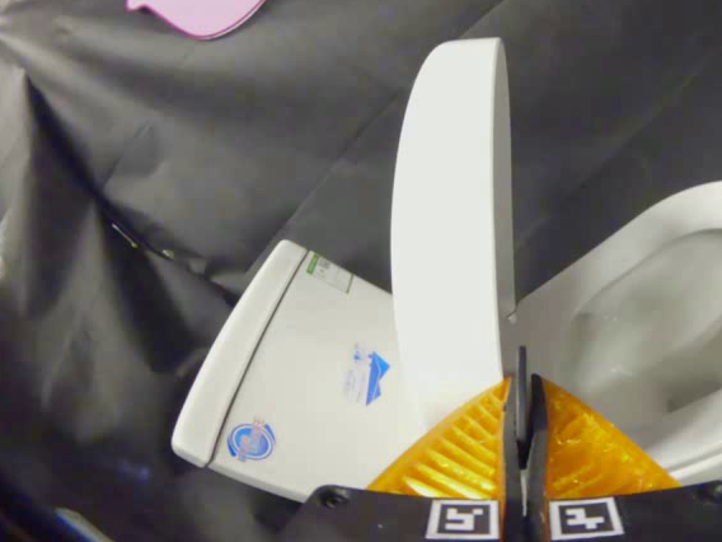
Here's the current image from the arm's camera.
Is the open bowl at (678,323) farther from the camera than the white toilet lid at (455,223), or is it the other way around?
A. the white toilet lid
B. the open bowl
B
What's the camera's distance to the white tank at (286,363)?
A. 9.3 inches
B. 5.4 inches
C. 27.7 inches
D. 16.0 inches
D
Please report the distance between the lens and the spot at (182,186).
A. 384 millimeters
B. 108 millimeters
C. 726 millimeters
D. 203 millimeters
C
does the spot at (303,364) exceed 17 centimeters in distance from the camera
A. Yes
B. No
A
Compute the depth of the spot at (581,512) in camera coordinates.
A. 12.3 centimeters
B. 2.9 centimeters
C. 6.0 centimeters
C
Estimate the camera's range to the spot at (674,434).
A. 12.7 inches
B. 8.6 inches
B
